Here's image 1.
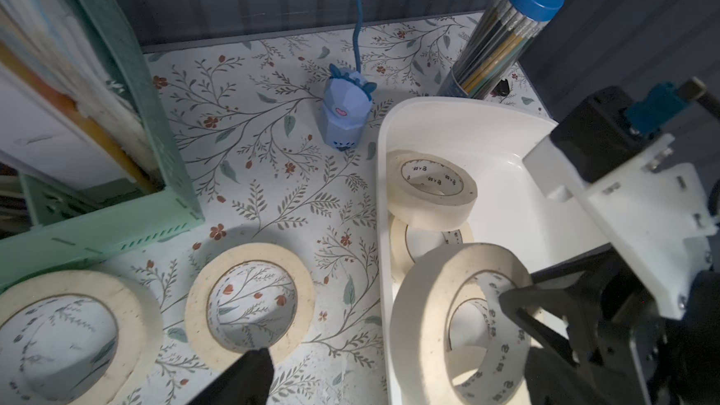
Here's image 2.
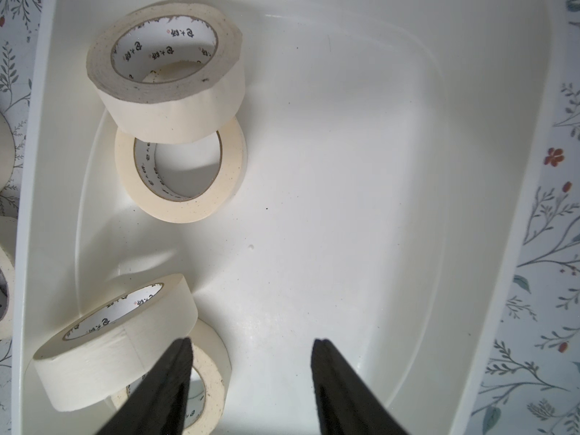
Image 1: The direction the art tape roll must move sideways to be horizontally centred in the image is right.
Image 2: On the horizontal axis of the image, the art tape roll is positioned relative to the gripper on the left.
